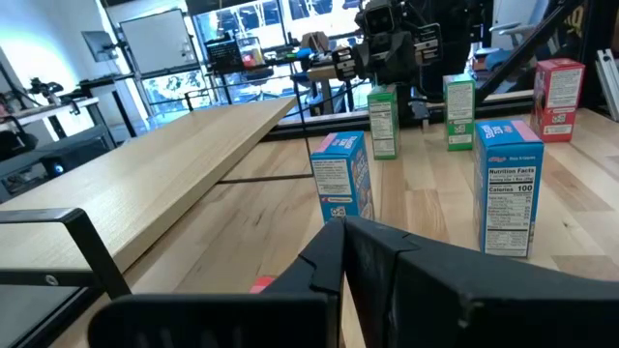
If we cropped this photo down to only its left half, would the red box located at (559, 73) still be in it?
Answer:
no
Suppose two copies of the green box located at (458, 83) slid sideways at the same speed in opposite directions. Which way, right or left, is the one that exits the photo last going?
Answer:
left
